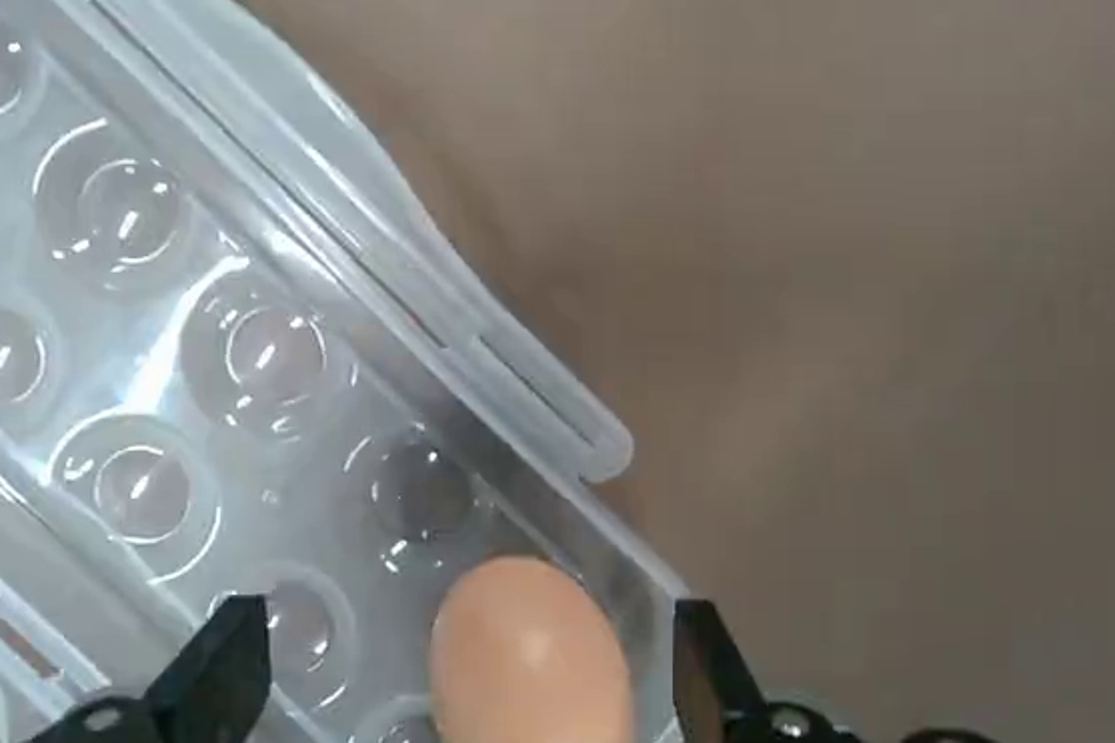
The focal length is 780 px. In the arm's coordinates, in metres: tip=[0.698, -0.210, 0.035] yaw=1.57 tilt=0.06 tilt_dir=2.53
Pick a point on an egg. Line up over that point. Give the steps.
Egg: at (533, 685)
Where the gripper would land: (476, 602)
Error right in the image: about 0.011 m
Error up in the image: about -0.015 m
Image right, in the arm's axes = (cos(yaw), sin(yaw)) = (cos(1.57), sin(1.57)) = (0.001, 1.000)
Image up, in the arm's axes = (-sin(yaw), cos(yaw)) = (-1.000, 0.001)
Move = error right * image right + error up * image up = 0.011 * (0.001, 1.000) + (-0.015) * (-1.000, 0.001) = (0.015, 0.011) m
New position = tip + move = (0.698, -0.210) + (0.015, 0.011) = (0.713, -0.199) m
Length of the move = sqrt(0.015^2 + 0.011^2) = 0.019 m
Already lined up (within 0.02 m)? 0.019 < 0.02, so yes
